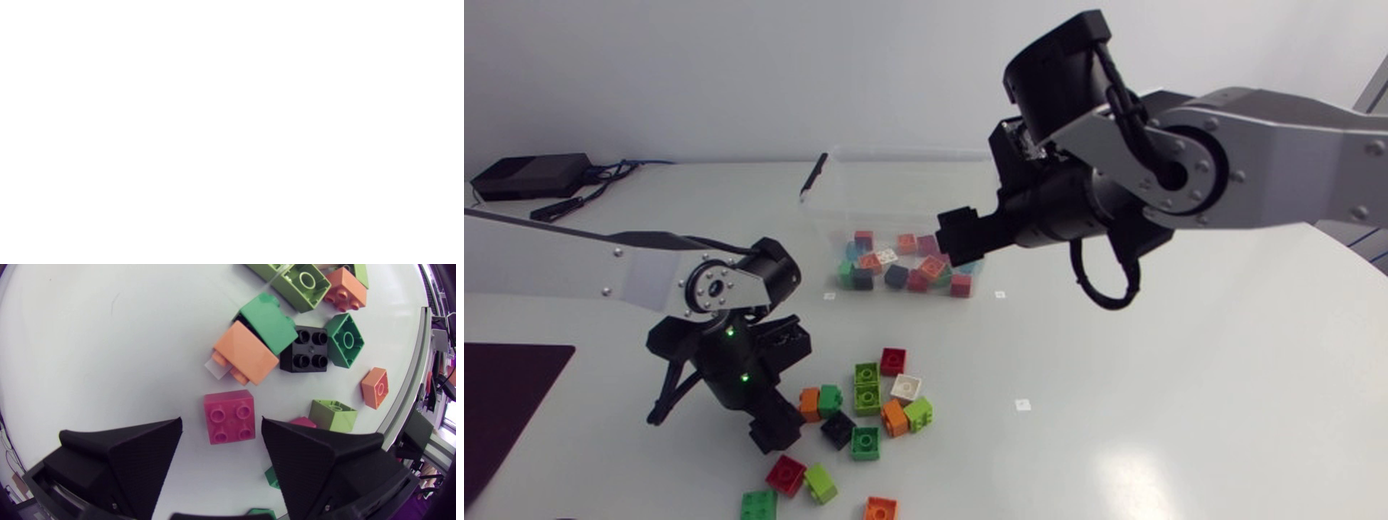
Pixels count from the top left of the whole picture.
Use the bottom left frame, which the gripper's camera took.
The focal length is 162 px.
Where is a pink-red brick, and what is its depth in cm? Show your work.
Location: (229, 415)
Edges: (206, 420), (253, 413)
Span in the image = √((253 − 206)² + (420 − 413)²) = 48 px
Real span ≈ 3.1 cm
Depth = focal length × real span / span in the image = 162 × 3.1 / 48 = 10.5 cm
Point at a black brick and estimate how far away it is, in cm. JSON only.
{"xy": [306, 349], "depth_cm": 9.7}
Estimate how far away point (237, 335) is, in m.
0.079
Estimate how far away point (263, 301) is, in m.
0.077
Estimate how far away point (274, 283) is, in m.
0.096
